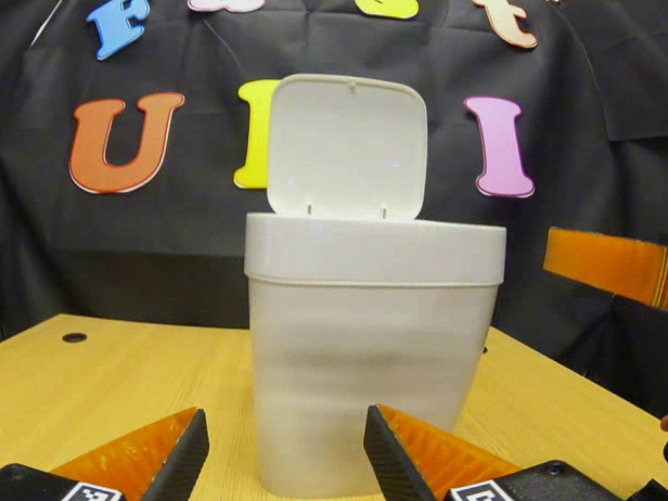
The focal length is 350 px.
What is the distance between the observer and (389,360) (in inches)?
8.36

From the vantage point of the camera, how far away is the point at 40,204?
2.037 feet

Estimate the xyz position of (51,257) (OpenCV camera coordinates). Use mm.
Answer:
(-687, 8, 644)

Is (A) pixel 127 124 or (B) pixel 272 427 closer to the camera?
(B) pixel 272 427

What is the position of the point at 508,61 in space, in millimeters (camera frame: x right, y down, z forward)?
(504, -601, 743)

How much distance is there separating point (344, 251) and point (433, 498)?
0.485ft

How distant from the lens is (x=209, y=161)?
699mm

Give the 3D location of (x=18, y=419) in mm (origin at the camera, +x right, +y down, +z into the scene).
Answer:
(-360, 220, 227)

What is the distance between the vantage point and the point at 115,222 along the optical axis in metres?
0.670

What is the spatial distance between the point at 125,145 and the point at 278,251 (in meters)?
0.710

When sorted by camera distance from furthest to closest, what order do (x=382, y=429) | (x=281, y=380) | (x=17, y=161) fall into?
(x=17, y=161) → (x=281, y=380) → (x=382, y=429)

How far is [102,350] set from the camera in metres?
0.473

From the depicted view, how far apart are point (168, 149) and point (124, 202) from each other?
170 mm

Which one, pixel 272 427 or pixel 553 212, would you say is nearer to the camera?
pixel 272 427

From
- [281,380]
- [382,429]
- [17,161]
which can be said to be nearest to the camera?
[382,429]

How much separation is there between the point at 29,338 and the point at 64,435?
1.151ft

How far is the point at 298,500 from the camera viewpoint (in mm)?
230

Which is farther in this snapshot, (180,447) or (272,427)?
(272,427)

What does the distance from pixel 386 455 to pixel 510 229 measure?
791 mm

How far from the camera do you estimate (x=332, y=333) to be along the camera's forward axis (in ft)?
0.661

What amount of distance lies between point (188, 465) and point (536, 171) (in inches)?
35.71

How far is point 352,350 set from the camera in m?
0.206

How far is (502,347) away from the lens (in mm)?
623
